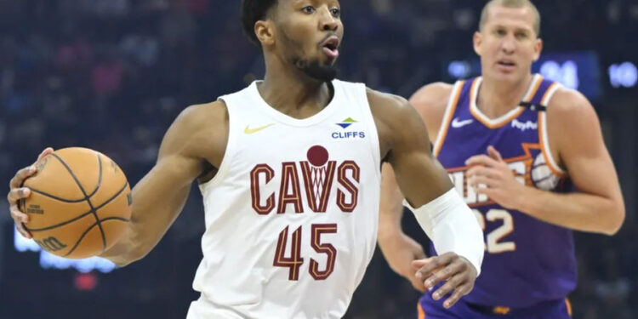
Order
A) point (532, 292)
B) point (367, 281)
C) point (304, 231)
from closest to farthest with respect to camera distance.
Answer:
point (304, 231) → point (532, 292) → point (367, 281)

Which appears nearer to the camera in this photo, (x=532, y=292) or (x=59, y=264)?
(x=532, y=292)

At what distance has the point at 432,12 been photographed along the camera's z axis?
16.1 m

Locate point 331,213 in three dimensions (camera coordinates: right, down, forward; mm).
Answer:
(37, 165, 5949)

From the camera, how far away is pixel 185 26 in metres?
16.4

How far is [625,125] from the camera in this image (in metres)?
15.3

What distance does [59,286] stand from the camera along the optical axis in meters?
15.7

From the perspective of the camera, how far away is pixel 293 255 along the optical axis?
232 inches

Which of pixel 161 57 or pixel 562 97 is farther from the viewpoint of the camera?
pixel 161 57

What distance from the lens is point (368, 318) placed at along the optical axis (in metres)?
15.3

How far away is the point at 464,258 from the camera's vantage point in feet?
19.4

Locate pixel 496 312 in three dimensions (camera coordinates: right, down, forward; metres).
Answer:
(0.73, 0.63, 8.09)

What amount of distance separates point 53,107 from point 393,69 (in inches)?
112

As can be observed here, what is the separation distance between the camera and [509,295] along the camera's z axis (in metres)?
8.03

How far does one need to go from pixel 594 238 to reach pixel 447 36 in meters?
2.01

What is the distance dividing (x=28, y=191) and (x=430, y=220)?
5.04 ft

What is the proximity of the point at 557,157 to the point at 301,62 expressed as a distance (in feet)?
7.43

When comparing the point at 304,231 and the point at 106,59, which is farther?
the point at 106,59

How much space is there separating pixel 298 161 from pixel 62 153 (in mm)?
743

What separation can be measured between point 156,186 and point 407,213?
921cm

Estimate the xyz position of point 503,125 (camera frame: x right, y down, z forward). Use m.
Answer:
(0.79, -0.15, 8.40)

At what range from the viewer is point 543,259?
322 inches

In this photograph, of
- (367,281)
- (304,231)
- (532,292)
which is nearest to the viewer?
(304,231)
